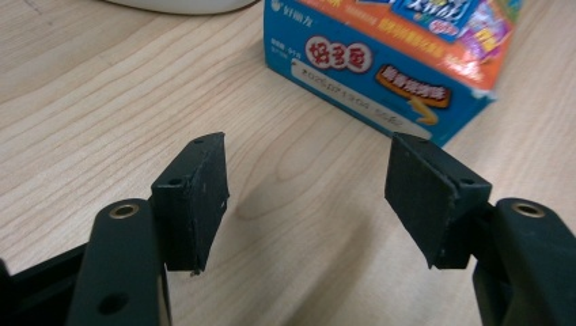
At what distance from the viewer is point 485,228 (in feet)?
0.226

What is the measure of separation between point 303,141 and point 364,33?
0.162ft

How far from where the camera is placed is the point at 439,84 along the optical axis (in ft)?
0.328

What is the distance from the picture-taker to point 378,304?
10.1cm

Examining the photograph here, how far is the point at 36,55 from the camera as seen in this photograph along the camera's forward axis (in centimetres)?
14.5

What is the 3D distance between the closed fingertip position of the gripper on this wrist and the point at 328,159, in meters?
0.017

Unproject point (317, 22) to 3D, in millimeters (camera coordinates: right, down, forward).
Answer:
(11, -54, 112)

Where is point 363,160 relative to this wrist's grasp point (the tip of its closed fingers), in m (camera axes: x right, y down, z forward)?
(0.023, -0.003, 0.016)

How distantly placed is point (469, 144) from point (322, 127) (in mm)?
68

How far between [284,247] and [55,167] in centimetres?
9.7

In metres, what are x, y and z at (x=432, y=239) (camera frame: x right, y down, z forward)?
(0.038, 0.020, 0.078)

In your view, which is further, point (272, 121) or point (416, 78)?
point (272, 121)

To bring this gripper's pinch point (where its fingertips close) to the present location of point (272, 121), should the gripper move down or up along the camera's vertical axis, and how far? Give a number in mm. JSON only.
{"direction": "up", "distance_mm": 21}

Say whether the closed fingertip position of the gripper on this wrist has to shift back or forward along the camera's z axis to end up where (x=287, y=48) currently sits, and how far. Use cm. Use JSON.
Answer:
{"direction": "forward", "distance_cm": 1.9}

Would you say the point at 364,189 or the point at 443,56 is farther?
the point at 364,189

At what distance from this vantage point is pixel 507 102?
14.7cm

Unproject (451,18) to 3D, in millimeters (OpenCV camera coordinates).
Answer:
(56, -50, 101)

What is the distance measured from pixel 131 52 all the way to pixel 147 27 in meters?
0.019

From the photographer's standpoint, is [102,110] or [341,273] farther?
[102,110]

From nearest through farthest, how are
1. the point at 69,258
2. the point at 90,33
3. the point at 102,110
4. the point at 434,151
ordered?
the point at 69,258 < the point at 434,151 < the point at 102,110 < the point at 90,33

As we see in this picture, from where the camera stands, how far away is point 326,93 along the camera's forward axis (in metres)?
0.136

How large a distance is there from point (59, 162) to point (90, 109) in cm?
2.7

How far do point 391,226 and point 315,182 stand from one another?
0.112 feet

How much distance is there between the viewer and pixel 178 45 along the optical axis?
0.153m

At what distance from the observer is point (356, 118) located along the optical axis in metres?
0.137

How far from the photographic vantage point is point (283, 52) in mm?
133

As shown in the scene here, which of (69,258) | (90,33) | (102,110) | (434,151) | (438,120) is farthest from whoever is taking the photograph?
(90,33)
